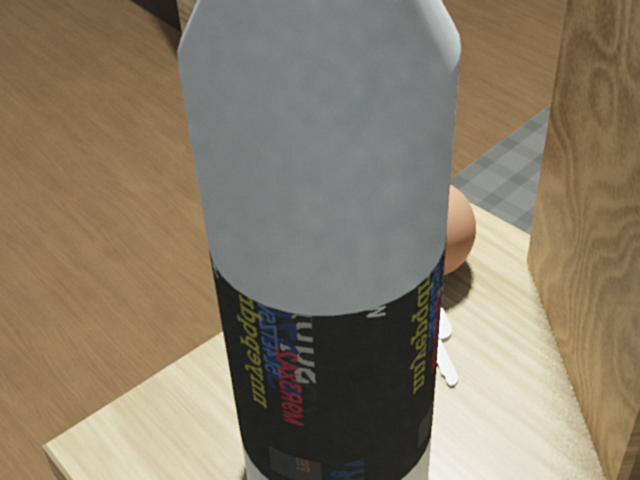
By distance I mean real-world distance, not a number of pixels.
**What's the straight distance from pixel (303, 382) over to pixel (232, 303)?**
0.039 m.

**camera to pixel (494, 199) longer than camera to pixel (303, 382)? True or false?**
True.

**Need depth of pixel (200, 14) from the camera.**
0.268 m.

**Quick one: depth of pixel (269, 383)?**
0.340 m.

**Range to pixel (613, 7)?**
0.370 m.

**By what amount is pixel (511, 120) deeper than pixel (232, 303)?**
1.507 m.

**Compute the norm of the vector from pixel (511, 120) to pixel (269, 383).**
1.573 m.

